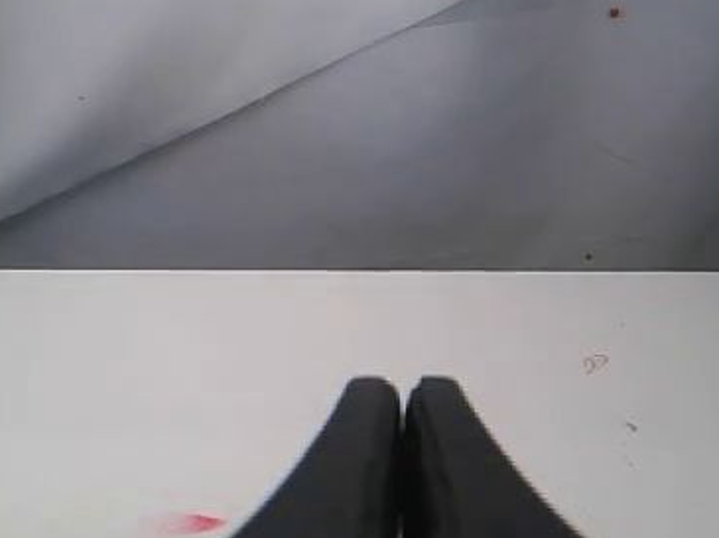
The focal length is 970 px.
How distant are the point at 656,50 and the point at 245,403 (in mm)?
515

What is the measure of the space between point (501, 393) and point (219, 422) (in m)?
0.161

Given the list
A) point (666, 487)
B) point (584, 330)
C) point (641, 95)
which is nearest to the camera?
point (666, 487)

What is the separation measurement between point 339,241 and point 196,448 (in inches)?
18.06

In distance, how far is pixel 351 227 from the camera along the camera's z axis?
957 mm

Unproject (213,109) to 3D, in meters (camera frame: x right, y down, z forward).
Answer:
(-0.135, -0.148, 0.897)

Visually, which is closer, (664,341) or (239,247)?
(664,341)

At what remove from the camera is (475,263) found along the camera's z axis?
965 millimetres

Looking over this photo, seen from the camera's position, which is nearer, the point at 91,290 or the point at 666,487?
the point at 666,487

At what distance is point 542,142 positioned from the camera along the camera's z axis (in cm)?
90.2

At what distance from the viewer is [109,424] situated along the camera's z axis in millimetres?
553

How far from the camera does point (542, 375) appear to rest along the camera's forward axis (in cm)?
57.7

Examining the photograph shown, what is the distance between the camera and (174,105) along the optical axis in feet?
2.945

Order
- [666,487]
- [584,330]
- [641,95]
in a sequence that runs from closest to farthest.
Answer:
[666,487] → [584,330] → [641,95]

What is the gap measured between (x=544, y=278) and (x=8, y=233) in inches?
22.10

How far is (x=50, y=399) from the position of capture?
580 millimetres

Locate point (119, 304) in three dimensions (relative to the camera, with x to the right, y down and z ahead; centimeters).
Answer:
(-16.8, 2.5, 69.0)

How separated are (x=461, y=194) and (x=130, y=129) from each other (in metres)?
0.319

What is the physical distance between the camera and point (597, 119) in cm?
88.6

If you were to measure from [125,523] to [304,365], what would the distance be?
0.530 feet

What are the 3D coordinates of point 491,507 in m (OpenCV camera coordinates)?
(0.012, 0.021, 0.085)

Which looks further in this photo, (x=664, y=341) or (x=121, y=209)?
(x=121, y=209)

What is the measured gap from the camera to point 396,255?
3.173ft
